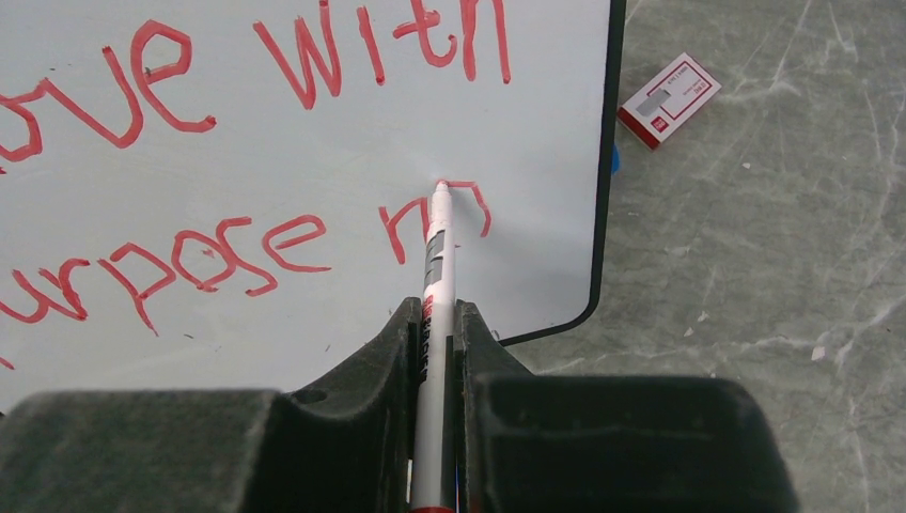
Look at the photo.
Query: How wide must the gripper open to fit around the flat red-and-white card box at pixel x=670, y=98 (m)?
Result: About 0.037 m.
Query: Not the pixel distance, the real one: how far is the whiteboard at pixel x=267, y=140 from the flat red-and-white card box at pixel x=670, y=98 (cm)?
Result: The distance is about 27.1 cm.
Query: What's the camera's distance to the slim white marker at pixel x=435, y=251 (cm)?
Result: Depth: 15.9 cm.
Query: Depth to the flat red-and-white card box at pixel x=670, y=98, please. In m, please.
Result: That's 0.318 m.
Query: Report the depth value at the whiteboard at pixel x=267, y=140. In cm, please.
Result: I'd say 16.4 cm.
